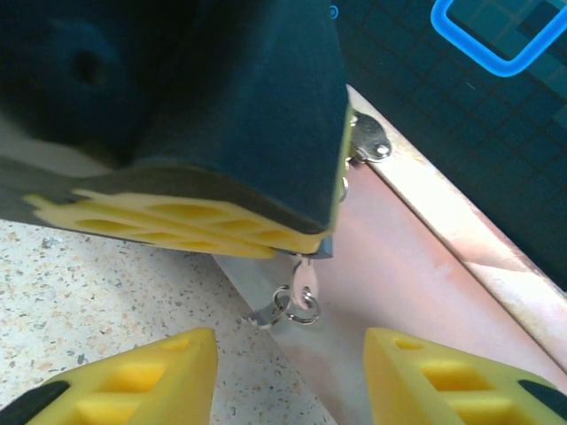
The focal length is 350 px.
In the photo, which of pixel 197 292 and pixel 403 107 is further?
pixel 403 107

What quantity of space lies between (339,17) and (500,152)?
0.287m

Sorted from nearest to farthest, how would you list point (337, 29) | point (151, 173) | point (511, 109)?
point (151, 173), point (511, 109), point (337, 29)

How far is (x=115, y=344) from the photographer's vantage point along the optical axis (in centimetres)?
18.5

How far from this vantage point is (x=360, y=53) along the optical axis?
1.607 ft

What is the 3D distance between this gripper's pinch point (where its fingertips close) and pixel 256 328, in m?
0.142

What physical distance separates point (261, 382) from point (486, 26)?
1.492 feet

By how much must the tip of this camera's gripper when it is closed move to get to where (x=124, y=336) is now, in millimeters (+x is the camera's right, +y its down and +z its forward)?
(-90, 32, 97)

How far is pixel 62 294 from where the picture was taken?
18.9 centimetres

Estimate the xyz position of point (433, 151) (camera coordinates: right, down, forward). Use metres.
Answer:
(0.213, -0.092, 0.495)

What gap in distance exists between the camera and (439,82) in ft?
1.488

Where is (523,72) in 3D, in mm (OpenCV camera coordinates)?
(281, -170, 404)

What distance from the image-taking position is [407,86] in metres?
0.476

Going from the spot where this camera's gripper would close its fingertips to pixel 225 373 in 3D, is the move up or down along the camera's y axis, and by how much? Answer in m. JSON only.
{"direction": "down", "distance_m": 0.057}

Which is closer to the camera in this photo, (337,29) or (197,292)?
(197,292)

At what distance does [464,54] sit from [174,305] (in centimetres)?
44.2

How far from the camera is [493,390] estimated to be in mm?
60

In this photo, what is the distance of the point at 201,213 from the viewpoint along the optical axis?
0.053m

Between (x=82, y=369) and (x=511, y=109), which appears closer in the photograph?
(x=82, y=369)

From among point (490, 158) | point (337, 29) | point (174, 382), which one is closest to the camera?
point (174, 382)

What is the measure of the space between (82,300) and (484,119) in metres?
0.481

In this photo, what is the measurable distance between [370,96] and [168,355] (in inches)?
19.79

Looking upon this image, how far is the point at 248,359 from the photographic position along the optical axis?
213mm

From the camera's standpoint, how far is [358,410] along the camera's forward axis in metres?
0.127

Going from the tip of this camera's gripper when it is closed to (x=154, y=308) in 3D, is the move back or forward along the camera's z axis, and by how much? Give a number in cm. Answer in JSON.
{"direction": "forward", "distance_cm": 11.4}

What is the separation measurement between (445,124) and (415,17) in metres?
0.142

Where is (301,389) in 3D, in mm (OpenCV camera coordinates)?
(11, 109, 217)
